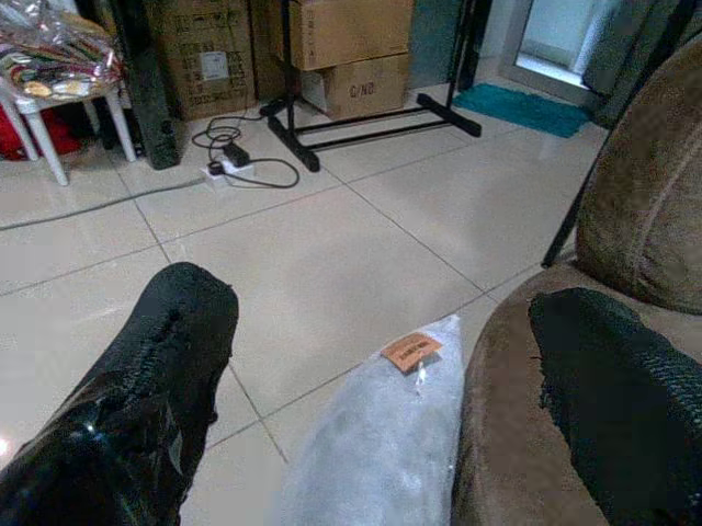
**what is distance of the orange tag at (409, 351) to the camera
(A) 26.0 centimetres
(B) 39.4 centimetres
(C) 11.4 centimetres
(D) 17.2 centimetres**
B

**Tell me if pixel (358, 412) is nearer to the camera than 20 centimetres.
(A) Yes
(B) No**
B

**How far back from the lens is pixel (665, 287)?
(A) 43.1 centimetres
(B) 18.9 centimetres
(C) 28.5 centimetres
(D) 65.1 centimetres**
A

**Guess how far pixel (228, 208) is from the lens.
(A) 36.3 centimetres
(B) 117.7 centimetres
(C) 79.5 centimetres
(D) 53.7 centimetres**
B

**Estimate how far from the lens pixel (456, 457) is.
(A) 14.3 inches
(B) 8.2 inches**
A

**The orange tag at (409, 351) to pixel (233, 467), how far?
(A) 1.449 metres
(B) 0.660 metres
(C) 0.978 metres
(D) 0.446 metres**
D

